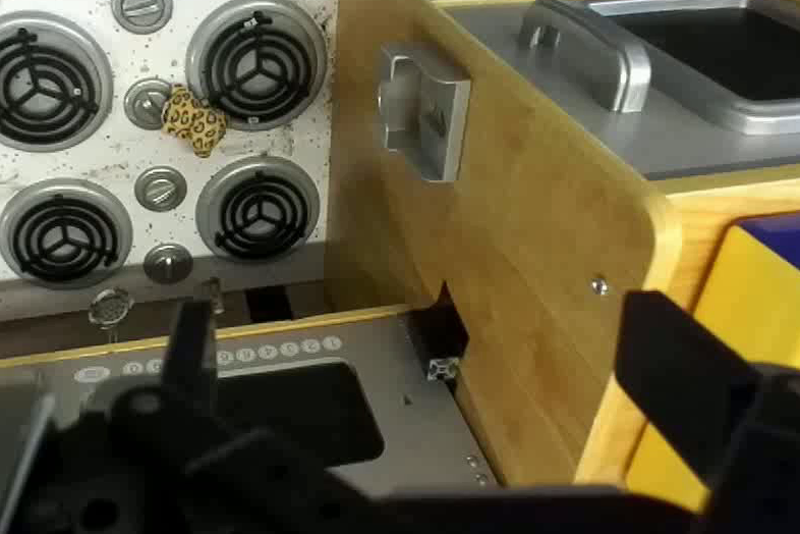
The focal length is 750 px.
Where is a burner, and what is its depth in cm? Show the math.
Location: (256, 52)
Edge pixels: (210, 16), (307, 105)
Span in pixels = √((307 − 210)² + (105 − 16)²) = 132 px
Actual span ≈ 12.8 cm
Depth = focal length × actual span ÷ span in pixels = 750 × 12.8 ÷ 132 = 72.7 cm
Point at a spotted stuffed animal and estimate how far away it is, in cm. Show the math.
Location: (193, 121)
Edge pixels: (168, 103), (219, 140)
Span in pixels = √((219 − 168)² + (140 − 103)²) = 63 px
Actual span ≈ 6.2 cm
Depth = focal length × actual span ÷ span in pixels = 750 × 6.2 ÷ 63 = 73.8 cm
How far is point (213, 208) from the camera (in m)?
0.789
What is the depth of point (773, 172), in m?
0.357
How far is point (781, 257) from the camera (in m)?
0.329
